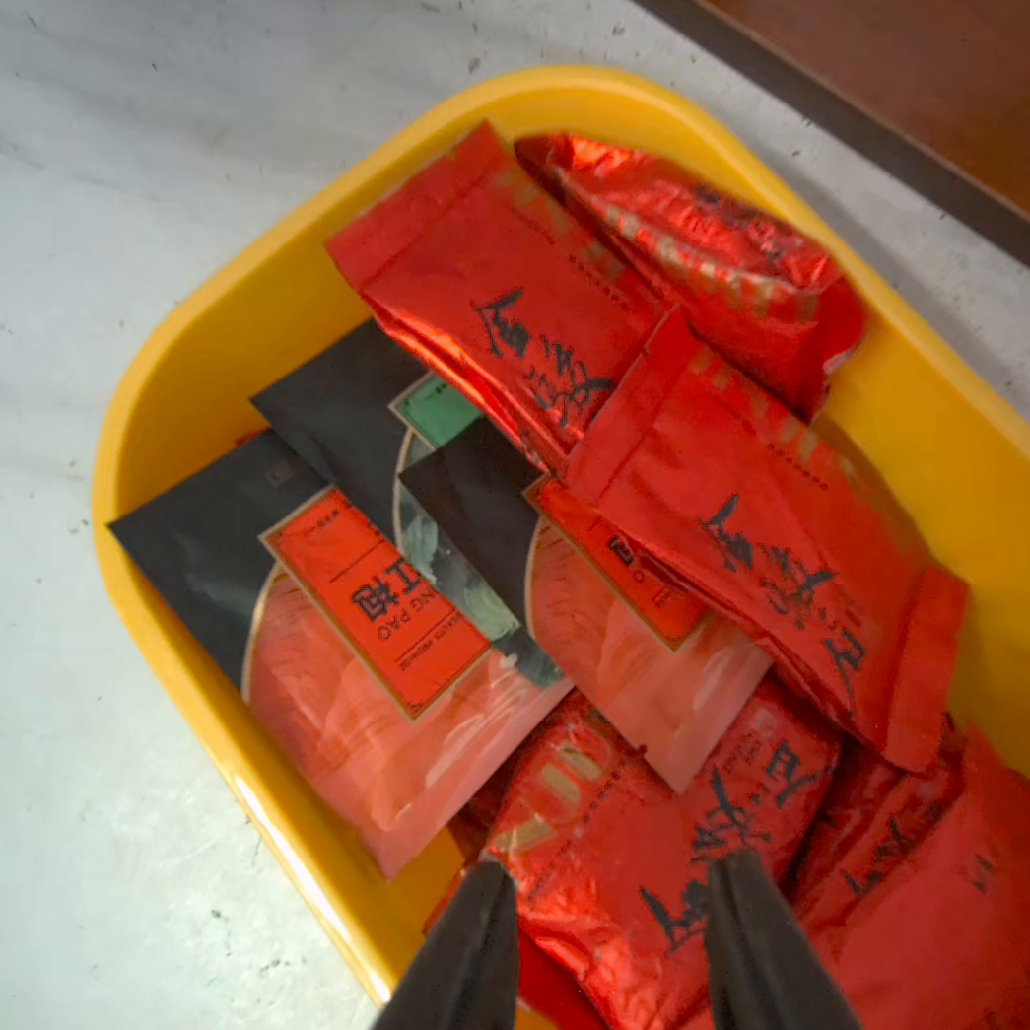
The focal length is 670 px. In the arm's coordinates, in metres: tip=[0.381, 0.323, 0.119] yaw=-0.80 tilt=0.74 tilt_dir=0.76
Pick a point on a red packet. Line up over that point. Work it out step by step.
Red packet: at (602, 843)
Going straight down, the gripper lands at: (609, 842)
Offset right in the image ≈ -0.001 m
Offset up in the image ≈ 0.000 m
Image right, in the arm's axes = (cos(yaw), sin(yaw)) = (cos(-0.80), sin(-0.80)) = (0.697, -0.717)
Image up, in the arm's axes = (-sin(yaw), cos(yaw)) = (0.717, 0.697)
Move = offset right · image right + offset up · image up = -0.001 · (0.697, -0.717) + 0.000 · (0.717, 0.697) = (-0.001, 0.001) m
Goal = tip + move = (0.381, 0.323) + (-0.001, 0.001) = (0.380, 0.324) m
Distance to move = √((-0.001)² + 0.001²) = 0.001 m
Lined up to begin with (within 0.02 m)? 0.001 < 0.02, so yes
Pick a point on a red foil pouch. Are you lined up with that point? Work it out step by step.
Red foil pouch: at (760, 285)
Going straight down, the gripper lands at: (609, 842)
Offset right in the image ≈ 0.031 m
Offset up in the image ≈ 0.108 m
Image right, in the arm's axes = (cos(yaw), sin(yaw)) = (cos(-0.80), sin(-0.80)) = (0.697, -0.717)
Image up, in the arm's axes = (-sin(yaw), cos(yaw)) = (0.717, 0.697)
Move = offset right · image right + offset up · image up = 0.031 · (0.697, -0.717) + 0.108 · (0.717, 0.697) = (0.099, 0.053) m
Goal = tip + move = (0.381, 0.323) + (0.099, 0.053) = (0.480, 0.376) m
Distance to move = √(0.099² + 0.053²) = 0.112 m
Lined up (within 0.02 m)? 0.112 ≥ 0.02, so no
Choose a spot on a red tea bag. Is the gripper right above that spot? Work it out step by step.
Red tea bag: at (497, 289)
Going straight down, the gripper lands at: (609, 842)
Offset right in the image ≈ -0.026 m
Offset up in the image ≈ 0.108 m
Image right, in the arm's axes = (cos(yaw), sin(yaw)) = (cos(-0.80), sin(-0.80)) = (0.697, -0.717)
Image up, in the arm's axes = (-sin(yaw), cos(yaw)) = (0.717, 0.697)
Move = offset right · image right + offset up · image up = -0.026 · (0.697, -0.717) + 0.108 · (0.717, 0.697) = (0.059, 0.094) m
Goal = tip + move = (0.381, 0.323) + (0.059, 0.094) = (0.440, 0.417) m
Distance to move = √(0.059² + 0.094²) = 0.111 m
Lined up (within 0.02 m)? 0.111 ≥ 0.02, so no
